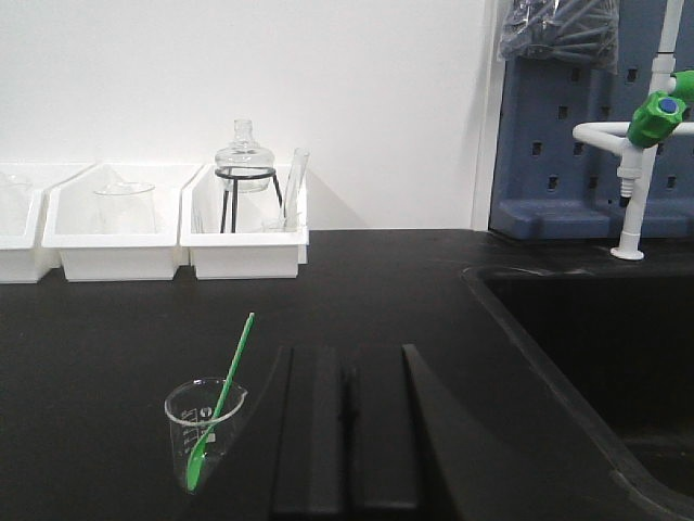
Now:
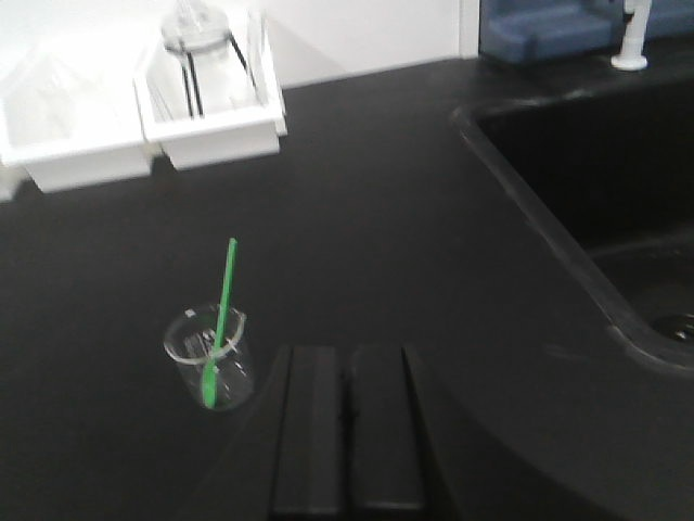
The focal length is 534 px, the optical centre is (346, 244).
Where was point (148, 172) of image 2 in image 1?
[171, 276]
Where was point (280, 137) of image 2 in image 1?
[300, 264]
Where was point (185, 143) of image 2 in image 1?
[213, 255]
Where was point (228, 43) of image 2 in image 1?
[270, 179]
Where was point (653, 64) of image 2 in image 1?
[650, 259]
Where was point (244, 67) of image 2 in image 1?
[279, 201]
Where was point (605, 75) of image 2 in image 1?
[605, 261]
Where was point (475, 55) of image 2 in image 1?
[485, 231]
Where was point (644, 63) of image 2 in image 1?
[641, 256]
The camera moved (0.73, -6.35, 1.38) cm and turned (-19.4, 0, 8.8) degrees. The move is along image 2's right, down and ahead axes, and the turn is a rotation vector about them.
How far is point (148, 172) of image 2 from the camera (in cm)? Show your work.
Match in image 1: (171, 276)
Lens distortion: small
Corrected for the turn = (171, 276) rotated by (19.4, 0, -8.8) degrees = (159, 120)
Shift in y = 120 - 172 = -52 px
Pixels from centre = 120 - 244 = -124 px
Depth = (focal length × move down - pixels from centre × move ahead) / shift = (534 × (-6.35) - (-124) × 1.38) / (-52) = (-3390.9 - (-171.12)) / (-52) = -3219.78 / (-52) = 61.9 cm
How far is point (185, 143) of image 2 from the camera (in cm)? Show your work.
Match in image 1: (213, 255)
Lens distortion: small
Corrected for the turn = (213, 255) rotated by (19.4, 0, -8.8) degrees = (196, 91)
Shift in y = 91 - 143 = -52 px
Pixels from centre = 91 - 244 = -153 px
Depth = (focal length × move down - pixels from centre × move ahead) / shift = (534 × (-6.35) - (-153) × 1.38) / (-52) = (-3390.9 - (-211.14)) / (-52) = -3179.76 / (-52) = 61.1 cm
